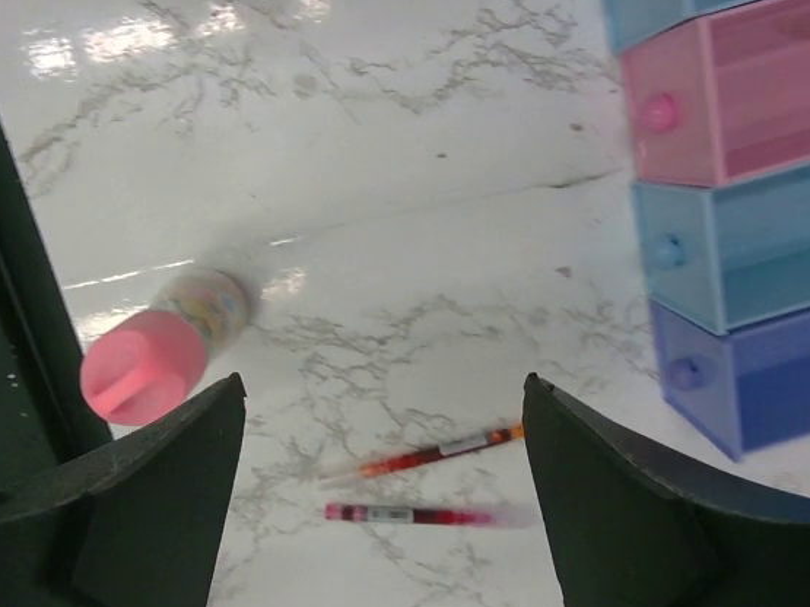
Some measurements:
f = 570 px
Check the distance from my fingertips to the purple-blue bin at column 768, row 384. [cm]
It's 31.7 centimeters.
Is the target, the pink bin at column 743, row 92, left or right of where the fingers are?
The answer is right.
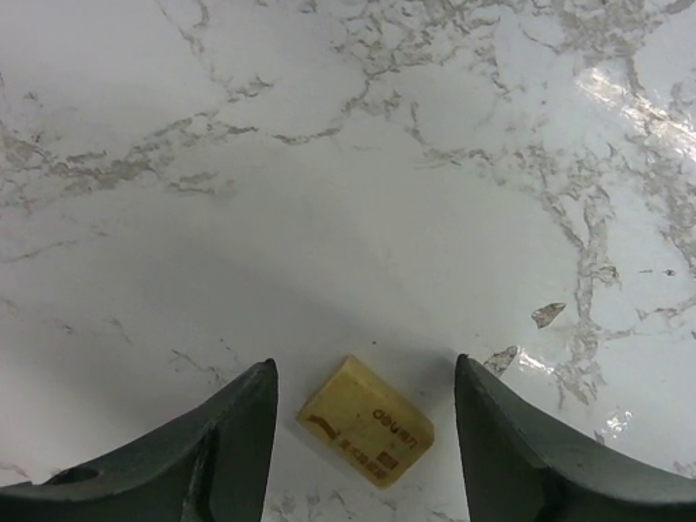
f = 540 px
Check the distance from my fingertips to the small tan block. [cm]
It's 1.2 centimeters.
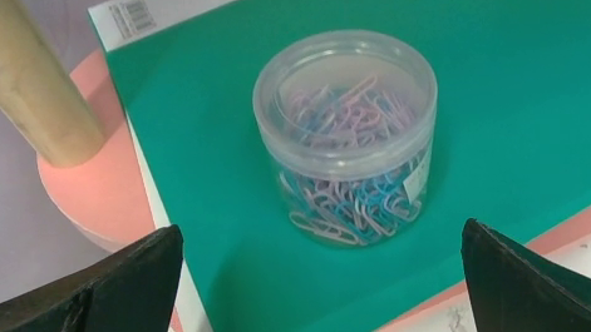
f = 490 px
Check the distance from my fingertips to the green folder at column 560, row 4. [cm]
It's 18.5 centimeters.
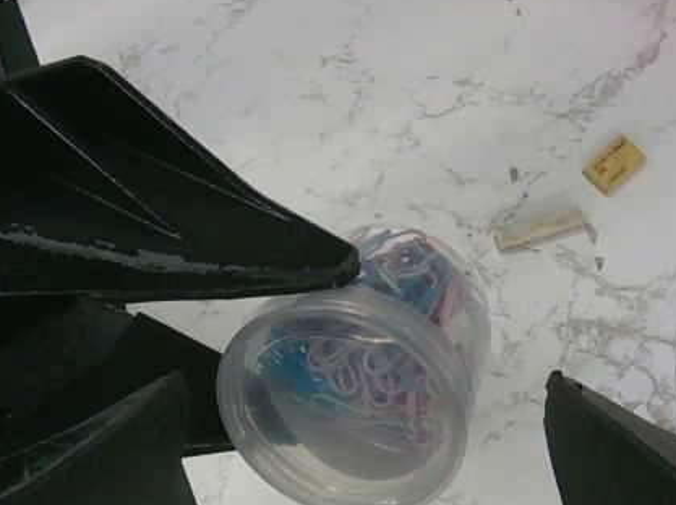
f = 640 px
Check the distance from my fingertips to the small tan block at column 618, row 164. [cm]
It's 31.4 centimeters.
